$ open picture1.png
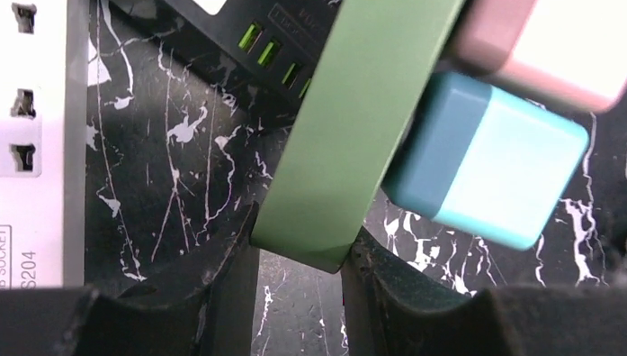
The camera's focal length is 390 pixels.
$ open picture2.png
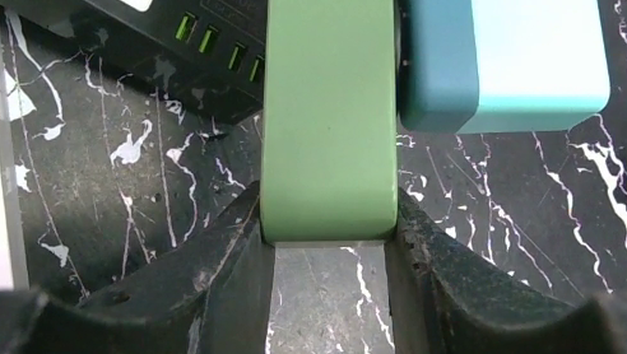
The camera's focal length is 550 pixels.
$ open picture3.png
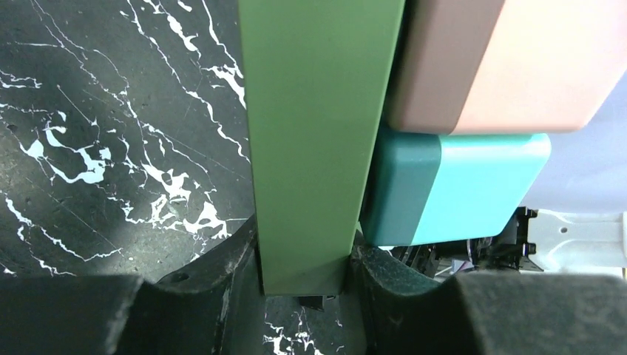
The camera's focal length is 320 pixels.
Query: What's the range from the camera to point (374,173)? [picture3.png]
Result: Roughly 98 mm from the viewpoint.
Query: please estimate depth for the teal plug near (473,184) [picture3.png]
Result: Roughly 96 mm from the viewpoint.
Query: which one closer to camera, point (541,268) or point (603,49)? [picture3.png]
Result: Point (603,49) is nearer the lens.
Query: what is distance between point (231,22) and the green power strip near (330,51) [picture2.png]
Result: Looks like 102 mm.
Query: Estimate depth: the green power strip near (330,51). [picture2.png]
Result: Roughly 120 mm from the viewpoint.
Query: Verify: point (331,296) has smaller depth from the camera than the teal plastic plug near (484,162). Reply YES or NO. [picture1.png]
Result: NO
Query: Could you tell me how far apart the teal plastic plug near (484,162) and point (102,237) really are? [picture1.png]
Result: The distance is about 164 mm.
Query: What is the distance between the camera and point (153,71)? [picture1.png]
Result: 176 mm from the camera.
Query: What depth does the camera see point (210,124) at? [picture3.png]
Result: I'd estimate 254 mm.
